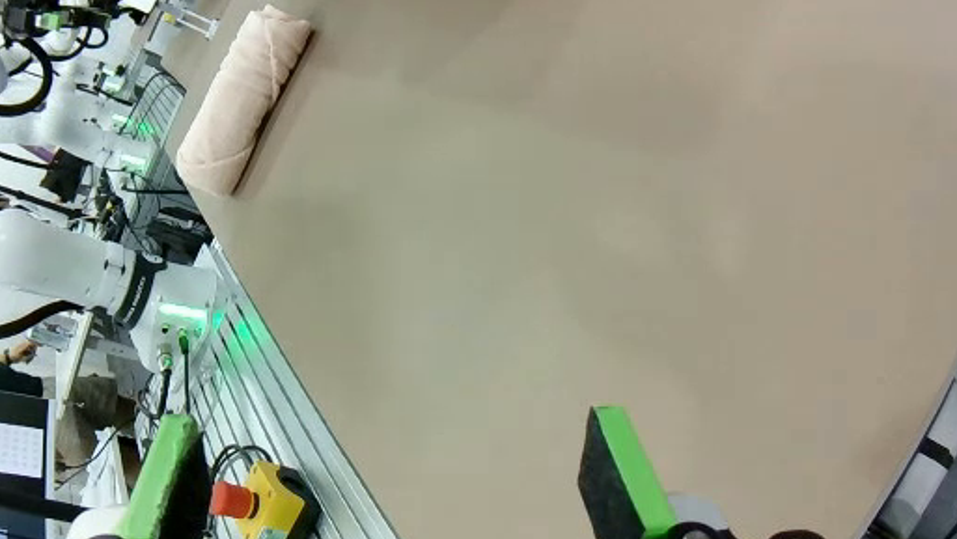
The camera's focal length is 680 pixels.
Looking at the picture, what's the actual width of the towel? Report lengths in centimetres. 6.9 cm
If you measured the towel with a tape, what would you get along its longest side? Report lengths in centimetres. 21.6 cm
